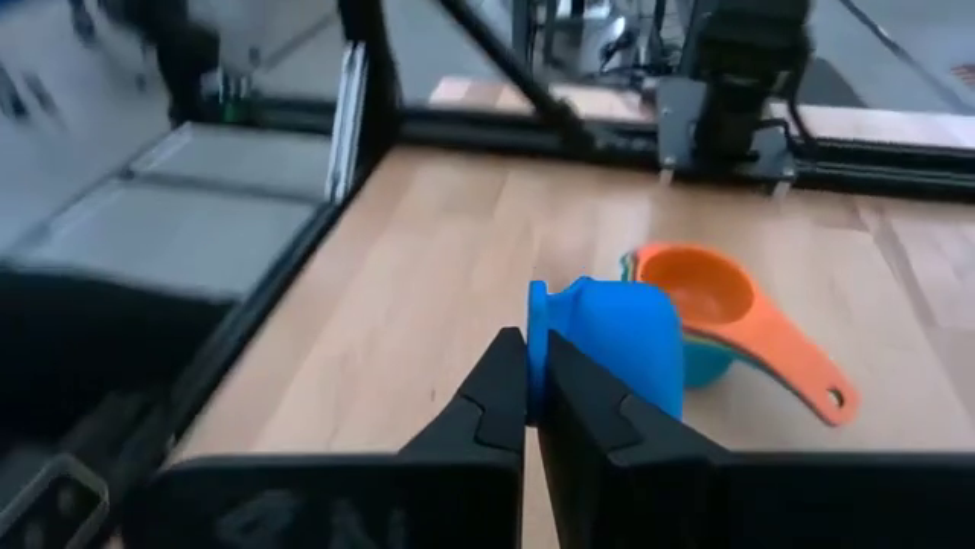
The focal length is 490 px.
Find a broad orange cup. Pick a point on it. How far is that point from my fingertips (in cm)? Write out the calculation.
Where the fingertips would meet: pixel (535, 356), depth ≈ 10.9 cm
Broad orange cup: pixel (733, 314), depth ≈ 29.4 cm
Ahead = object depth − fingertip depth = 29.4 − 10.9 = 18.5 cm
Right of the fingertips ≈ 13.7 cm
Down from the fingertips ≈ 0.7 cm
Straight-line distance = √(ahead² + right² + down²) = √(18.5² + 13.7² + 0.7²) = 23.0 cm
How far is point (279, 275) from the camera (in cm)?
40.6
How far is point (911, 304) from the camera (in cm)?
36.5
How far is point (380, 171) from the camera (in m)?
0.522
